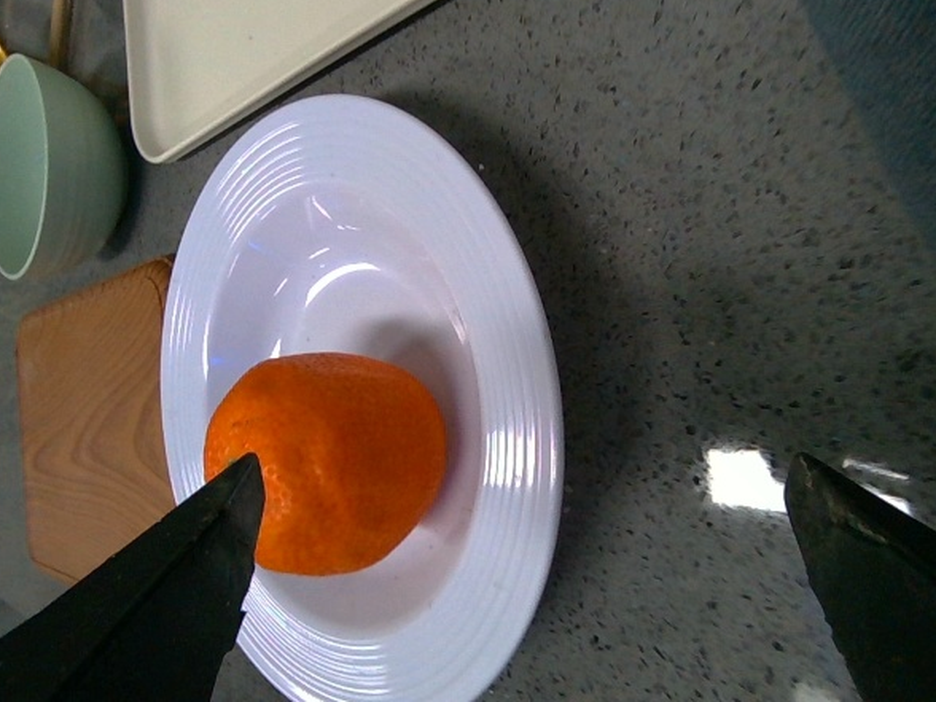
Looking at the wooden board at pixel (88, 347) and the orange at pixel (343, 430), the one lying farther from the gripper's fingertips is the wooden board.
The horizontal direction the wooden board at pixel (88, 347) must move in the image to reach the plate at pixel (343, 233) is right.
Vertical direction in the photo, the plate at pixel (343, 233) to the wooden board at pixel (88, 347): down.
Pushing the plate at pixel (343, 233) to the wooden board at pixel (88, 347) moves it, in depth from the camera, farther
